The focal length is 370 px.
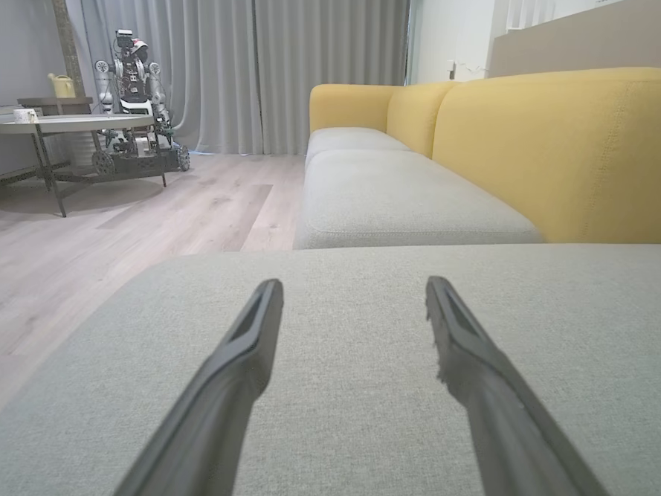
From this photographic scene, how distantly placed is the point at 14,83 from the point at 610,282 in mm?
3440

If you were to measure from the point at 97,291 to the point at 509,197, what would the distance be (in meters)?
1.325

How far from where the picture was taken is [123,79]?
2500 mm

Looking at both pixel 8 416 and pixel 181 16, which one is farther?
pixel 181 16

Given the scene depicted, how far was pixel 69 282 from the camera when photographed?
1.278m

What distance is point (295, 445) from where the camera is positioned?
0.266 meters

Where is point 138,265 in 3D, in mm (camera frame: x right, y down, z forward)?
(-710, 66, 1381)

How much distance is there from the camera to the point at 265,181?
8.493 ft

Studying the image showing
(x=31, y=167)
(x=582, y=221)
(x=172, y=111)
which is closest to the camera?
(x=582, y=221)

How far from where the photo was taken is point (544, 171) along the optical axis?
0.836m

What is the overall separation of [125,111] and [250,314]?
119.07 inches

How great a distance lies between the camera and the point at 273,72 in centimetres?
348.8

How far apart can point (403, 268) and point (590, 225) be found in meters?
0.515

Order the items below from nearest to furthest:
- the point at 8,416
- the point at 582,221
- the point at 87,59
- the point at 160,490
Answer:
the point at 160,490
the point at 8,416
the point at 582,221
the point at 87,59

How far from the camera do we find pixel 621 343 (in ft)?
1.114

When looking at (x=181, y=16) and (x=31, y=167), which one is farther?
(x=181, y=16)

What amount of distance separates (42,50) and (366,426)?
367.2 centimetres

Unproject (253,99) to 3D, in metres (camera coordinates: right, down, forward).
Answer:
(-0.767, -1.476, 3.575)

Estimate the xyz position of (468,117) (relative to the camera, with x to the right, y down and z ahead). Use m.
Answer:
(0.510, -0.483, 1.302)

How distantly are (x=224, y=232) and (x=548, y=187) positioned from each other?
1.318m

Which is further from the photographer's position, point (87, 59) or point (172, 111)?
point (172, 111)

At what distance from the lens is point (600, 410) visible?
0.279 metres

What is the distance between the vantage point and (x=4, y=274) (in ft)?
4.361
